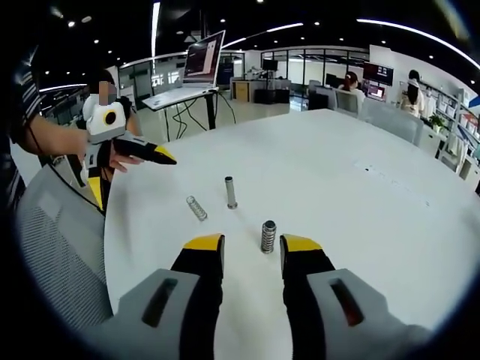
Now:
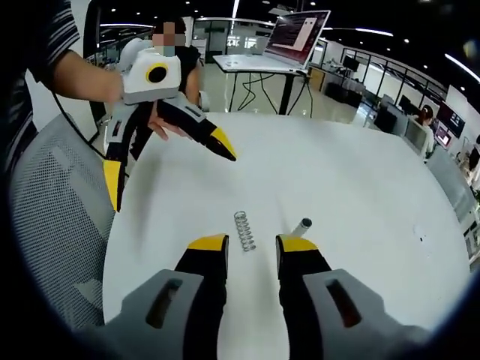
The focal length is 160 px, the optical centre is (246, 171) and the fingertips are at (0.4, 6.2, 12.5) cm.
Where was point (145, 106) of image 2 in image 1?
[106, 144]
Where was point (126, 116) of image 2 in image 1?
[95, 151]
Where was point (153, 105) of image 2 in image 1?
[111, 143]
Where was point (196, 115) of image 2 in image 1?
[141, 141]
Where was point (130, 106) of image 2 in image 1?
[96, 145]
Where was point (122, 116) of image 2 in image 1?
[93, 152]
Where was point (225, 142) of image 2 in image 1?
[166, 152]
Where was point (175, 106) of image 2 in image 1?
[125, 139]
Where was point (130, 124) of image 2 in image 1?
[99, 157]
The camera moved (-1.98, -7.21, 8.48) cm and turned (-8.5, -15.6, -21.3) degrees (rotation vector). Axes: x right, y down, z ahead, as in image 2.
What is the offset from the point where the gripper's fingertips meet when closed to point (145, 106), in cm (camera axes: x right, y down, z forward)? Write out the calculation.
Match in image 1: (106, 144)
Lens distortion: too large to triangulate
Depth by eye ≈ 16.7 cm
Right of the camera ≈ -13.5 cm
Down from the camera ≈ -8.7 cm
From the fingertips = (right, down, depth) − fingertips = (-13.5, -8.7, 16.7) − (0.4, 6.2, 12.5) = (-13.9, -14.9, 4.2) cm
Is that point where the fingertips would close? no
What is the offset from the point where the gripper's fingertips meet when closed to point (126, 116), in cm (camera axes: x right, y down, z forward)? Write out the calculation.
Match in image 1: (95, 151)
Lens distortion: too large to triangulate
Depth by eye ≈ 13.7 cm
Right of the camera ≈ -13.9 cm
Down from the camera ≈ -6.3 cm
From the fingertips = (right, down, depth) − fingertips = (-13.9, -6.3, 13.7) − (0.4, 6.2, 12.5) = (-14.3, -12.5, 1.2) cm
Is that point where the fingertips would close? no
